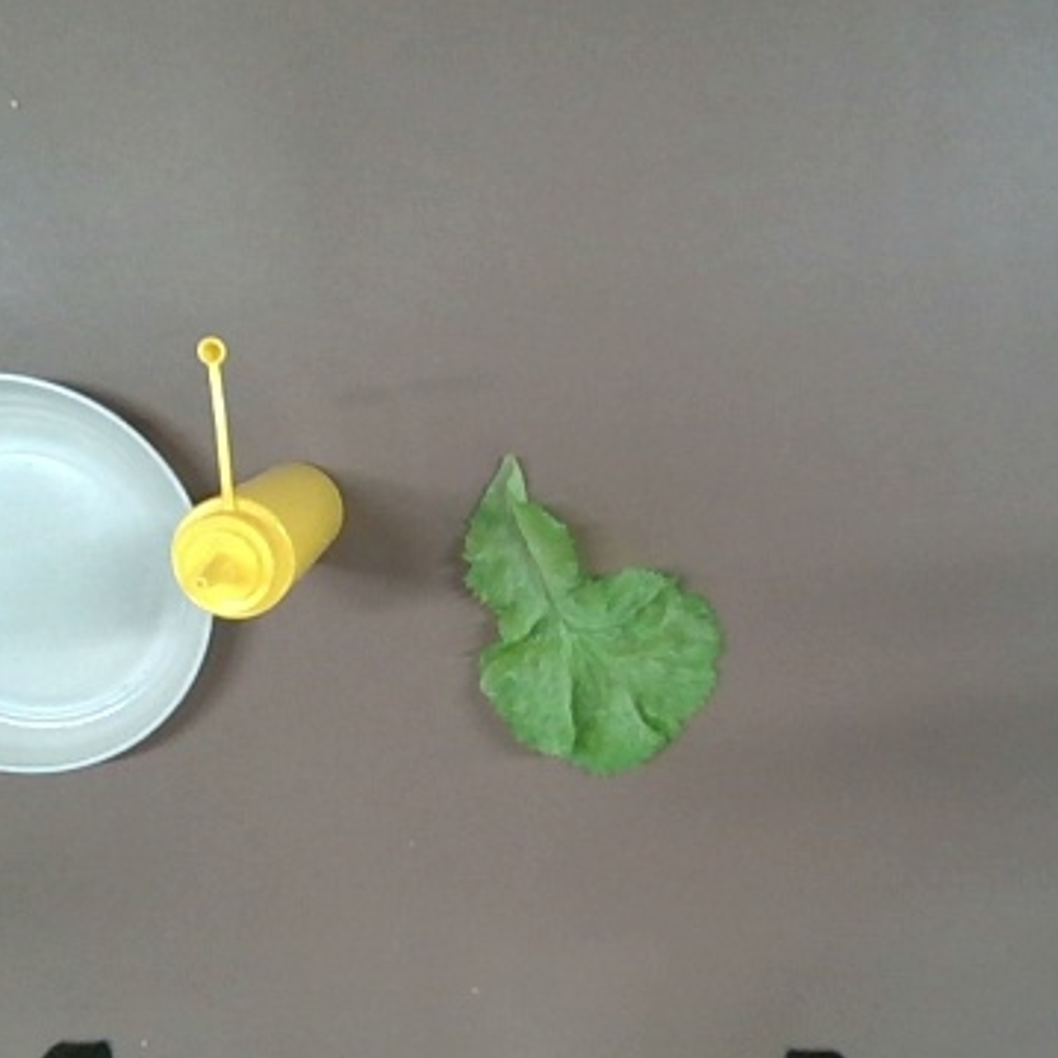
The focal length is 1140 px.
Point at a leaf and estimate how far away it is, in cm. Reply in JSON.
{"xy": [602, 664], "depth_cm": 58.5}
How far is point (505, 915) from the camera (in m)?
0.63
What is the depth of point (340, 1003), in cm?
64.3
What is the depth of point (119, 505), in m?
0.56
